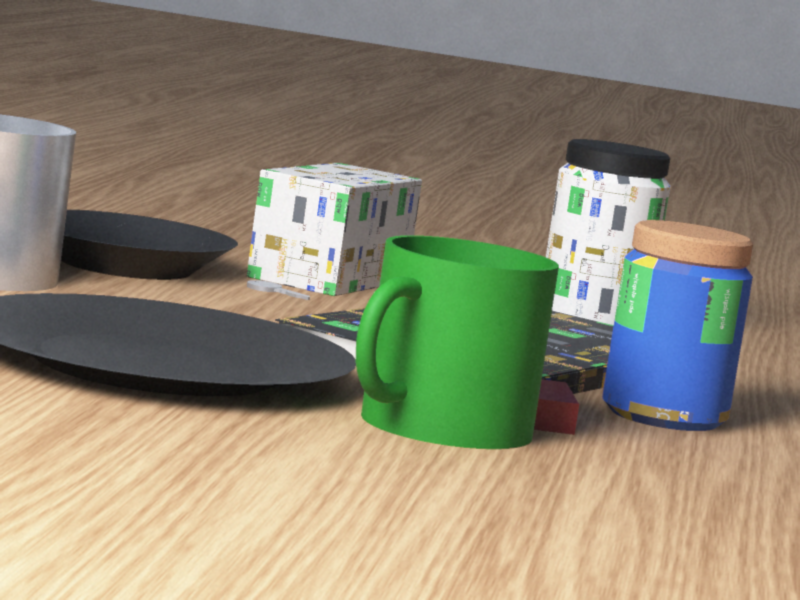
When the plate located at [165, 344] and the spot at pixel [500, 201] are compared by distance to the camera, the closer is the plate located at [165, 344].
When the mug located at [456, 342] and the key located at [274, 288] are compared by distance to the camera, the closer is the mug.
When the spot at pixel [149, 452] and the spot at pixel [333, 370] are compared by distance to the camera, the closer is the spot at pixel [149, 452].
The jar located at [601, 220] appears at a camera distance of 1.57 m.
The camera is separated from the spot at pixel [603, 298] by 1.58 m.
